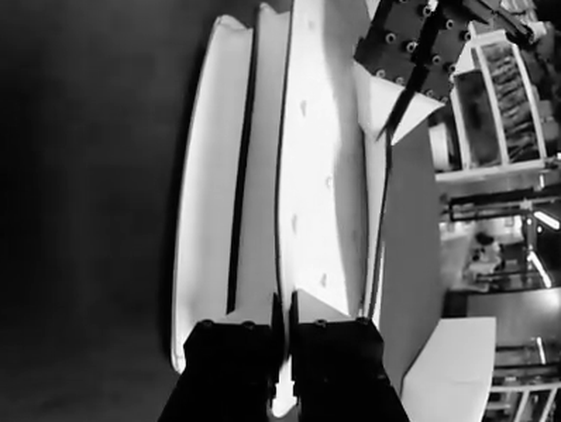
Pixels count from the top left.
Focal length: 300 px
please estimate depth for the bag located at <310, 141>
roughly 0.128 m

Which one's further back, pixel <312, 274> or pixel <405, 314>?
pixel <405, 314>

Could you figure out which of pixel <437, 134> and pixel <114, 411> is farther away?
pixel <437, 134>

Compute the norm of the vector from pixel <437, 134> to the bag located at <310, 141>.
roughly 2.488 m

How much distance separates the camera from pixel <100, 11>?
roughly 0.101 m

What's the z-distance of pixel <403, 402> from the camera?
roughly 0.387 m

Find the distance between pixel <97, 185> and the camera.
roughly 0.108 m

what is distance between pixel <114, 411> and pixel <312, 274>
roughly 0.115 m

